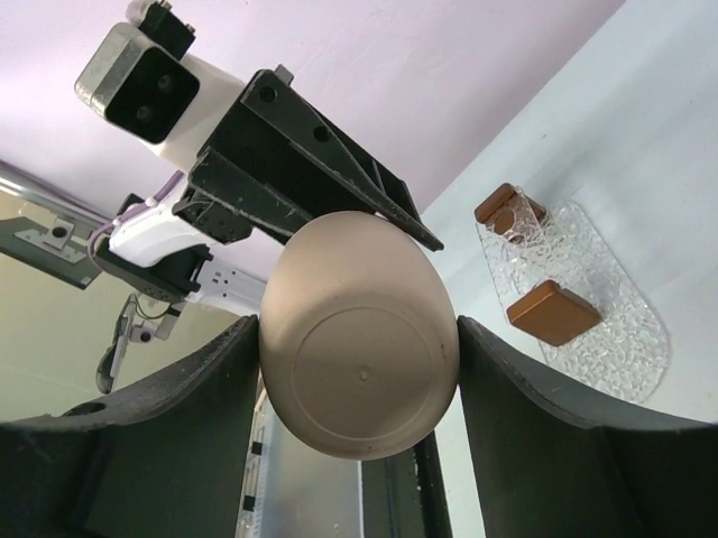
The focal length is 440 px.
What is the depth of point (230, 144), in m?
0.224
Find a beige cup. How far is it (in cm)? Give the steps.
Pixel: (360, 336)
Endpoints: (260, 335), (457, 335)
Apparent span = 457 - 260 = 197 px
Actual span ≈ 5.5 cm
Depth = focal length * actual span / apparent span = 440 * 5.5 / 197 = 12.3 cm
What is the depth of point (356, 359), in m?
0.117
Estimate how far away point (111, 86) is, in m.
0.194
